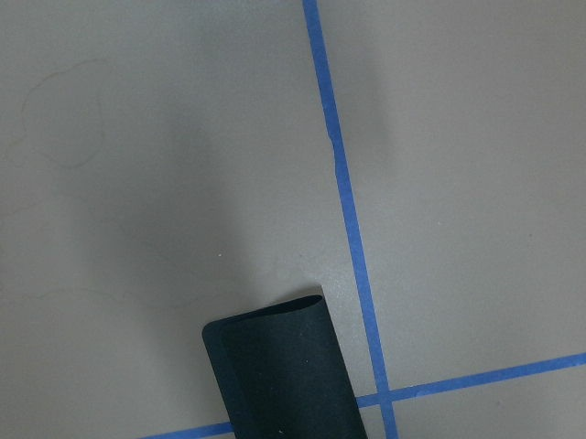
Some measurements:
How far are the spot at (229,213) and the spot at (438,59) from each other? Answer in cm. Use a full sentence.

distance from the spot at (229,213) to the spot at (438,59) is roughly 19.2 centimetres

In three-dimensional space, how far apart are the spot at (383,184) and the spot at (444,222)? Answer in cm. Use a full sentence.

The spot at (383,184) and the spot at (444,222) are 5.7 centimetres apart.

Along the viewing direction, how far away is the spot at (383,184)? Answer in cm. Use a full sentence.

The spot at (383,184) lies at roughly 32.2 centimetres from the camera.

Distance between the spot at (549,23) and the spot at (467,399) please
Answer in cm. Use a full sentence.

The spot at (467,399) lies at a distance from the spot at (549,23) of about 29.7 centimetres.

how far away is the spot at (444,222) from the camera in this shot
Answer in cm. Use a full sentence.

Relative to the camera, the spot at (444,222) sits at a depth of 32.6 centimetres.

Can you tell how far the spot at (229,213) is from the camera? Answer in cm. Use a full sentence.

As far as I can tell, the spot at (229,213) is 32.7 centimetres from the camera.

